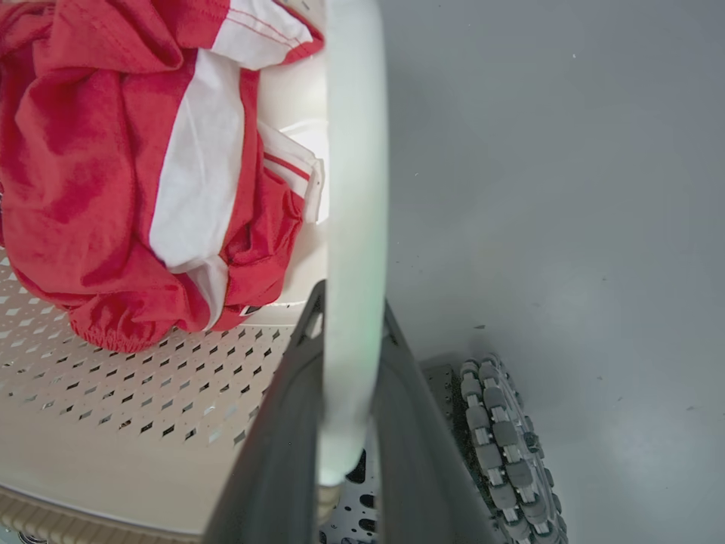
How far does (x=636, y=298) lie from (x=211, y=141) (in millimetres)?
460

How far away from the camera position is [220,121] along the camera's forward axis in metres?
0.217

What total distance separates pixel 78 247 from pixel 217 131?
0.349 ft

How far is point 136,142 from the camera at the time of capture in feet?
0.687

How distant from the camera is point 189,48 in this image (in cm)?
20.6

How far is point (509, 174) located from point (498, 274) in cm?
11.7

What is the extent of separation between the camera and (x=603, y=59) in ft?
1.196

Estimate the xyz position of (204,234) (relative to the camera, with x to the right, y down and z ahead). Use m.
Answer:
(-0.099, -0.024, 0.227)

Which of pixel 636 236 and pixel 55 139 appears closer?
pixel 55 139

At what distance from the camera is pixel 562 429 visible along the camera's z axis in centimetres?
50.1

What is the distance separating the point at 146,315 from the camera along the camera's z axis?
23.0cm

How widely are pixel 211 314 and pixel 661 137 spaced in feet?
1.468

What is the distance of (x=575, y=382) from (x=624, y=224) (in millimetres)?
202

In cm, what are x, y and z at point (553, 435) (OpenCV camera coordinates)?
(25.3, 21.7, 50.7)

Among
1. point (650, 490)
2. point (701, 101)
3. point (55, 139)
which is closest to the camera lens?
point (55, 139)

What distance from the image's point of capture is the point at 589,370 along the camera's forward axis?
1.530 ft

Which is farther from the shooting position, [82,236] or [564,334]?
[564,334]

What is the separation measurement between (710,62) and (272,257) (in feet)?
1.456

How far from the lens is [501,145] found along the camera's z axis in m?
0.407

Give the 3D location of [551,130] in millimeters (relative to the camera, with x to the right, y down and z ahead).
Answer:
(195, -147, 393)

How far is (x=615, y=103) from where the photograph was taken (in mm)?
373

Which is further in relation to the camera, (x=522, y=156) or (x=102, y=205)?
(x=522, y=156)

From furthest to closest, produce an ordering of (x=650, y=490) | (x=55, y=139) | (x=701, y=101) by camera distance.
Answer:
(x=650, y=490)
(x=701, y=101)
(x=55, y=139)
